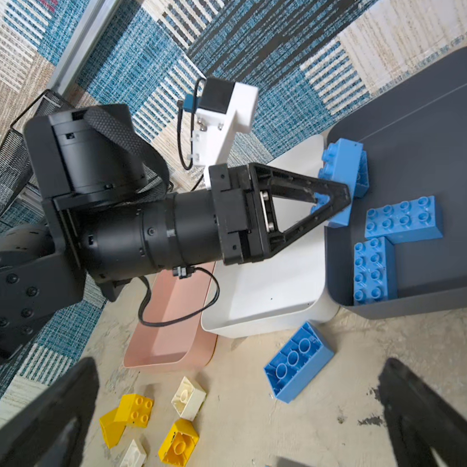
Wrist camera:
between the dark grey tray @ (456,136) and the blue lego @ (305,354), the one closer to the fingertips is the blue lego.
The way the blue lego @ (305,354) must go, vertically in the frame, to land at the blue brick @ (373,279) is up.
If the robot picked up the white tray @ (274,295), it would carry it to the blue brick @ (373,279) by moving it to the right in the frame.
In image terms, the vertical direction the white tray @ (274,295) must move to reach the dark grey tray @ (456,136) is up.
